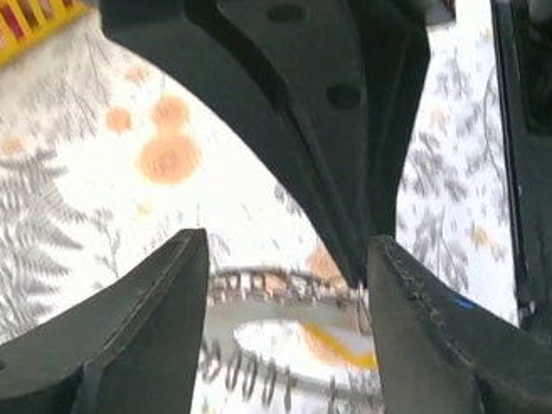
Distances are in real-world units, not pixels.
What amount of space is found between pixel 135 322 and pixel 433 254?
34.8cm

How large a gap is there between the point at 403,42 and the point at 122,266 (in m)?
0.300

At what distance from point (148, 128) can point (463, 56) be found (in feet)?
0.798

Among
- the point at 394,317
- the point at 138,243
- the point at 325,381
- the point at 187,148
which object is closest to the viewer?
the point at 394,317

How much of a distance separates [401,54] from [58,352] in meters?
0.135

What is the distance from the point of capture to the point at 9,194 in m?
0.470

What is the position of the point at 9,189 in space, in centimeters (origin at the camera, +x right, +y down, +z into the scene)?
(-18.9, -1.3, 47.2)

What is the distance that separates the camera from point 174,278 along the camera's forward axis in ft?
0.379

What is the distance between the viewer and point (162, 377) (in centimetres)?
10.6

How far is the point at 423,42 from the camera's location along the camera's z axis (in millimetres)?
197

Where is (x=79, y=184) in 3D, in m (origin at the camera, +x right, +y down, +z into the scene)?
(-0.138, -0.016, 0.469)

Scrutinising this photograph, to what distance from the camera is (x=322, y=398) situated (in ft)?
1.259

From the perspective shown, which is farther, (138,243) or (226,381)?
(138,243)

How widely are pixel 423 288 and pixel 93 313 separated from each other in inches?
2.03

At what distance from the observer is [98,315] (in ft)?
0.314

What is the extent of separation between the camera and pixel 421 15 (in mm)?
184

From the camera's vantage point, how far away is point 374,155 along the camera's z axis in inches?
7.13

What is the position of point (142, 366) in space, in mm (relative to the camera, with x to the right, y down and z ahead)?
(-18, 22, 92)

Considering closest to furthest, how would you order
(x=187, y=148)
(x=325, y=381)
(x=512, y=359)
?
1. (x=512, y=359)
2. (x=325, y=381)
3. (x=187, y=148)

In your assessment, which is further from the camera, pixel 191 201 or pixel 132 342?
pixel 191 201

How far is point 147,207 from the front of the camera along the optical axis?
1.490 ft

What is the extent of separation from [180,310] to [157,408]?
0.022m

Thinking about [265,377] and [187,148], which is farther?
[187,148]
